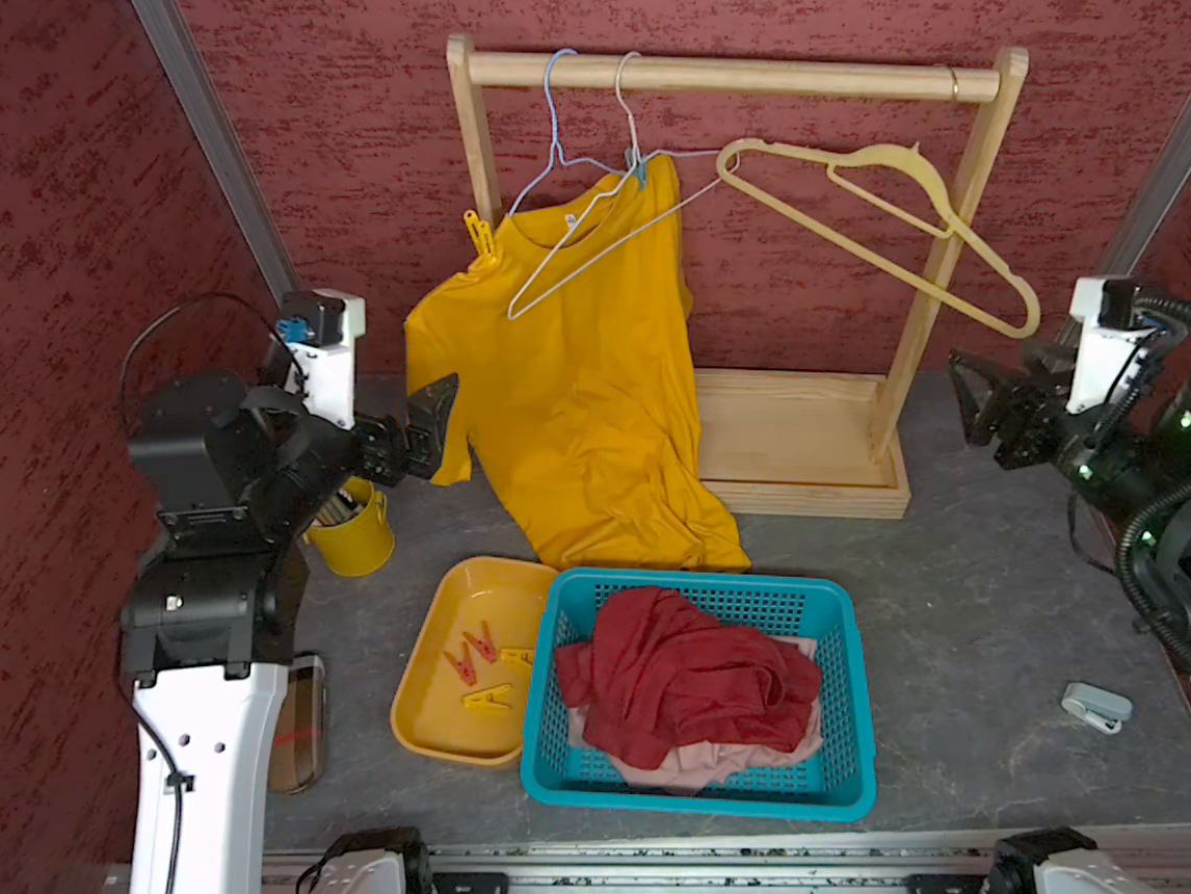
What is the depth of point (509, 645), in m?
0.932
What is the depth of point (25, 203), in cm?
67.0
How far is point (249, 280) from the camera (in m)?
1.045
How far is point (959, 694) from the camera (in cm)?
90.9
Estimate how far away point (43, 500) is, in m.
0.688
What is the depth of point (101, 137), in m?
0.757
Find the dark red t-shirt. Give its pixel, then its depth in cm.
(657, 681), 76.5 cm
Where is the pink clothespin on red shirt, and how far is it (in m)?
(486, 647), 0.924 m
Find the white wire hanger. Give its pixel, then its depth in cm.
(512, 314), 78.1 cm
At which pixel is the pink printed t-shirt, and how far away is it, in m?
(702, 766), 0.803 m
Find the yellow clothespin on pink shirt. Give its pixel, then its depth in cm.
(485, 697), 88.5 cm
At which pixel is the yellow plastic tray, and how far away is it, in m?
(462, 698), 0.881 m
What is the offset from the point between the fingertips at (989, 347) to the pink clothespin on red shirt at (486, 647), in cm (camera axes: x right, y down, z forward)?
-47.9, 32.4, 31.4
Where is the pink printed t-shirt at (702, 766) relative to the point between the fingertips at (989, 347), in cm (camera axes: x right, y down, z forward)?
-22.2, 42.0, 19.3
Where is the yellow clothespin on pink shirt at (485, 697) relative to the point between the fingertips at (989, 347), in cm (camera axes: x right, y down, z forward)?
-47.1, 37.3, 27.5
